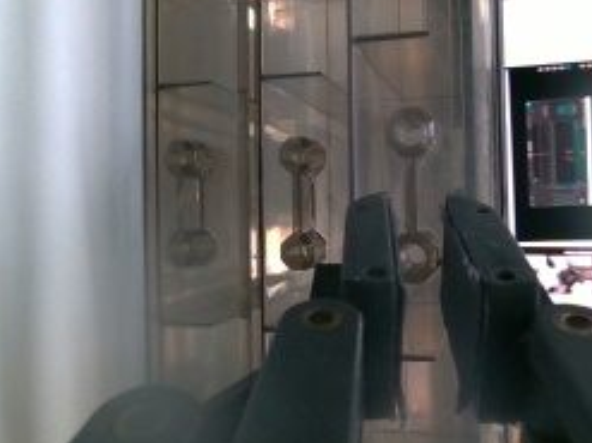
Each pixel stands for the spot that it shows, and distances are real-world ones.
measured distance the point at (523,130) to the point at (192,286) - 1831 millimetres
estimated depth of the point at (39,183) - 132 millimetres
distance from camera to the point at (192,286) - 158 millimetres
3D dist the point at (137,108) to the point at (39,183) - 42 millimetres
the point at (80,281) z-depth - 143 millimetres
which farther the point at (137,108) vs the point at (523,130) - the point at (523,130)
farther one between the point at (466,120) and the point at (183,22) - the point at (183,22)
